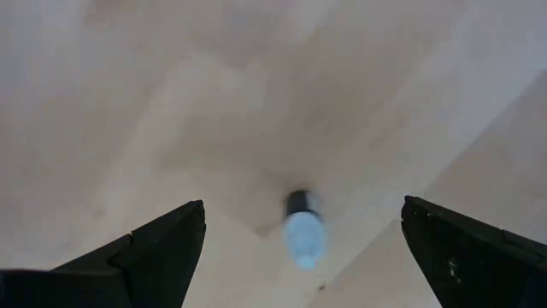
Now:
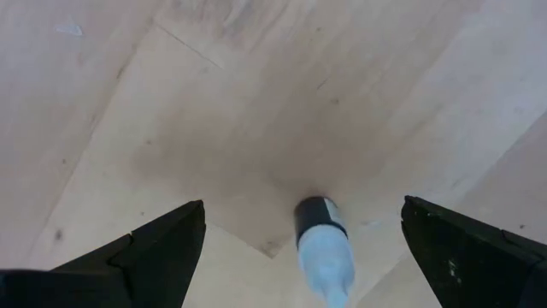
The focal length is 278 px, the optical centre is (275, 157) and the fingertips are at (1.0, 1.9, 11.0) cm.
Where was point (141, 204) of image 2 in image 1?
[163, 191]
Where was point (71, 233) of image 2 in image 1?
[109, 213]
